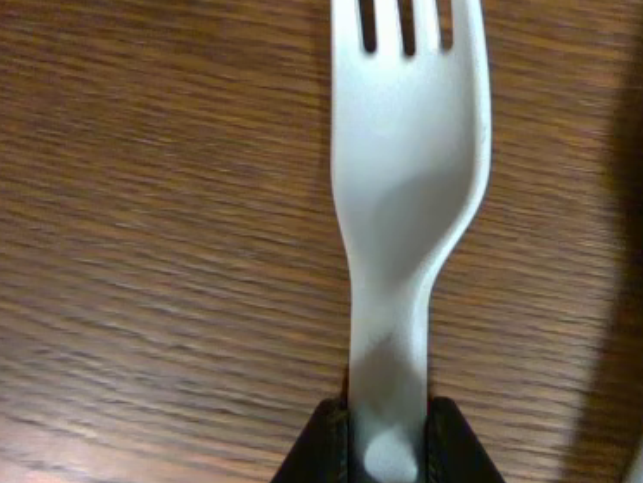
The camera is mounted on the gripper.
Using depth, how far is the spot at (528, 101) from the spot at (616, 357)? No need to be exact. 5 centimetres
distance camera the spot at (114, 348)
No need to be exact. 11 centimetres
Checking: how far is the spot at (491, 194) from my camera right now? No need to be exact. 9 centimetres
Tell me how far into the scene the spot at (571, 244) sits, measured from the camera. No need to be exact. 9 centimetres
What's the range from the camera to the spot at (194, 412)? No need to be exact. 11 centimetres
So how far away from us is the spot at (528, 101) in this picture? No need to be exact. 9 centimetres
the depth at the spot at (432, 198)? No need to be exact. 9 centimetres
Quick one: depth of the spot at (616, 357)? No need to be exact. 9 centimetres
